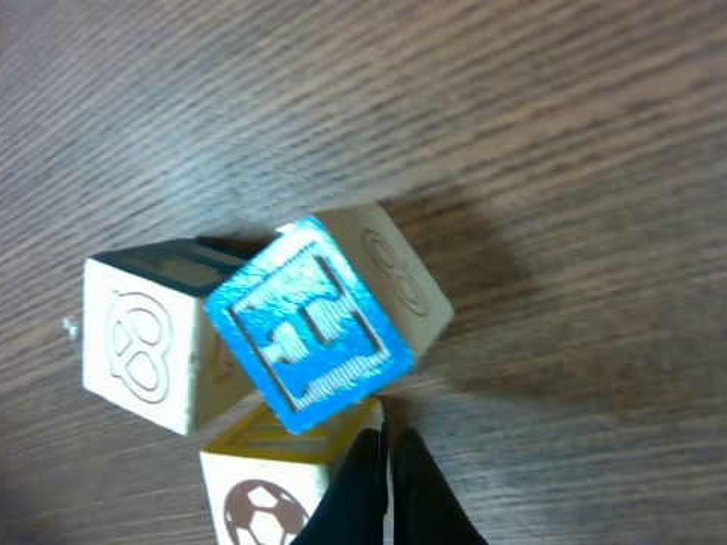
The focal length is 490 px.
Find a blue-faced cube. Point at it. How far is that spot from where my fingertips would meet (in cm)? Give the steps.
Where the fingertips would meet: at (388, 452), depth ≈ 9.5 cm
Blue-faced cube: at (330, 311), depth ≈ 8.1 cm
Ahead = object depth − fingertip depth = 8.1 − 9.5 = -1.4 cm
Right of the fingertips ≈ -0.9 cm
Down from the fingertips ≈ -2.8 cm
Distance = √(ahead² + right² + down²) = √((-1.4)² + (-0.9)² + (-2.8)²) = 3.3 cm
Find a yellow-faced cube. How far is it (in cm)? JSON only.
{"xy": [270, 468], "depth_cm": 9.1}
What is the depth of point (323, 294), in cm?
8.0
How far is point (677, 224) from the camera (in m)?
0.087
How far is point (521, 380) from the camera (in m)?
0.103
